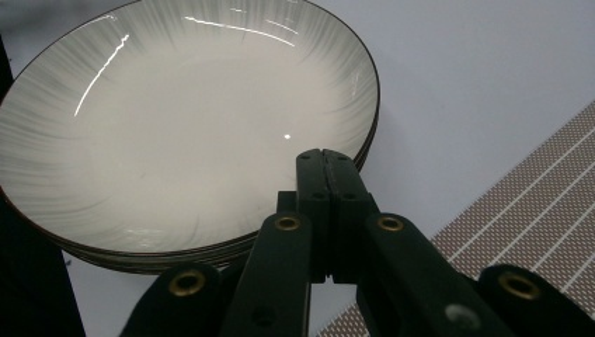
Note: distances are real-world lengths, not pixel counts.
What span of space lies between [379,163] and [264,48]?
107 mm

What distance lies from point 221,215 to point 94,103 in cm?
10.9

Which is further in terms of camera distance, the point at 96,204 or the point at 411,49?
the point at 411,49

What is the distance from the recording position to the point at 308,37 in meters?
0.19

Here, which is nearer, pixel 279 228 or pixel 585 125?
pixel 279 228

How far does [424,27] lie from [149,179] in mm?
239

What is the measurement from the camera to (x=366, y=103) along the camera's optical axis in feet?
0.50

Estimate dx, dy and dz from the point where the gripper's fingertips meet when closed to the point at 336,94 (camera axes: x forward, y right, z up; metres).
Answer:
(0.062, 0.013, 0.049)

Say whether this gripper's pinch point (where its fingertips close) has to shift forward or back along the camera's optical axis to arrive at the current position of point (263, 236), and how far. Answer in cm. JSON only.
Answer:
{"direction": "back", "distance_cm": 4.4}

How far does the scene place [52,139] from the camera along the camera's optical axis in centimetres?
16.0

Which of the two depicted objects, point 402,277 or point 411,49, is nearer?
point 402,277

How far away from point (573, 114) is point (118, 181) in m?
0.28

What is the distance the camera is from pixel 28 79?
158mm

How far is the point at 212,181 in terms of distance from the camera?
0.16 m

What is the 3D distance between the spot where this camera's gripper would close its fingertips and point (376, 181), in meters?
0.07

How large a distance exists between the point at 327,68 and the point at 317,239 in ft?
0.42

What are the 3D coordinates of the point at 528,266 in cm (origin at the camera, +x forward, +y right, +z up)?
(14.0, 10.7, -4.5)

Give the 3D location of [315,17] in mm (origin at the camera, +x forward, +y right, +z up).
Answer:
(184, 11, 91)

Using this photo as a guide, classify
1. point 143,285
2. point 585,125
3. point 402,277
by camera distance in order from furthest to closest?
point 585,125
point 143,285
point 402,277

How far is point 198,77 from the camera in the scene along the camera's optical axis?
0.20 m

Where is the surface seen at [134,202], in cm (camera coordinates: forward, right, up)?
(15.7, -8.4, -1.8)

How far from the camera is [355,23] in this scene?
257 millimetres

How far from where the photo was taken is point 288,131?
0.589 feet

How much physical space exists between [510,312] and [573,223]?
0.14m

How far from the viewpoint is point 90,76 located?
0.604 ft

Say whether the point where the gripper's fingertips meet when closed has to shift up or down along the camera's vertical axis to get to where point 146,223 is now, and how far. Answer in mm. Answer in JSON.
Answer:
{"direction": "down", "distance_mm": 21}

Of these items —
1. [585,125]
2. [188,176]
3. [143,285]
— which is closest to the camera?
[143,285]
